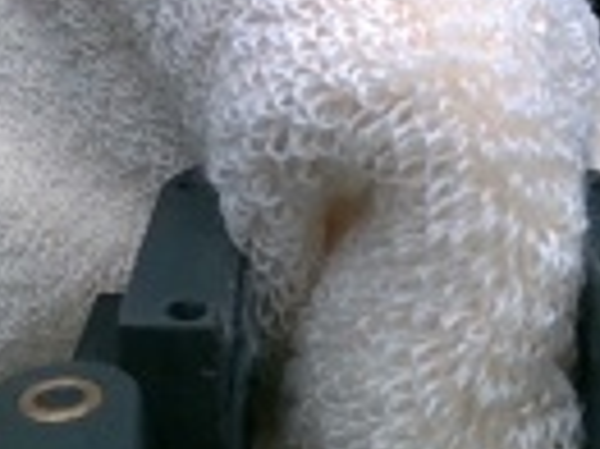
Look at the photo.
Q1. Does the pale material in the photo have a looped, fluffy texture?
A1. Yes, it does.

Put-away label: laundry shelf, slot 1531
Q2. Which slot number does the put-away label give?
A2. The label gives slot 1531.

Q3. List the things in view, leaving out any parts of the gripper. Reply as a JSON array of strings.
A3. ["cream looped fabric"]

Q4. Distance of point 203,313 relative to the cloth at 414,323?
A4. 1.9 cm

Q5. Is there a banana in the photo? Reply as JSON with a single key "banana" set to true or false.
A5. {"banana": false}

